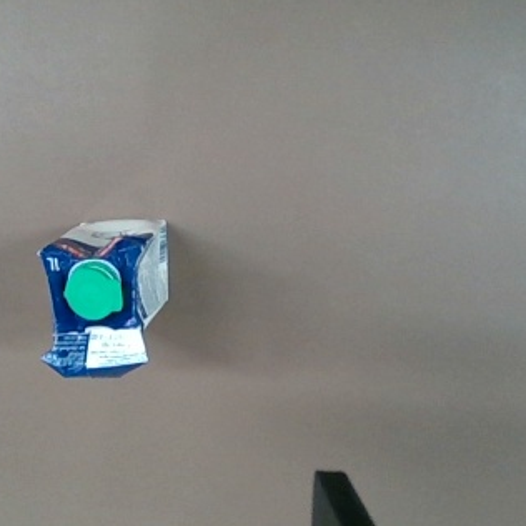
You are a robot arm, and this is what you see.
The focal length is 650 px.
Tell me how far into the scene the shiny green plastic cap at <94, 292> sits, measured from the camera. ~36.3cm
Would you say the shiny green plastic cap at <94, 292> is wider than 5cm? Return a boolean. false
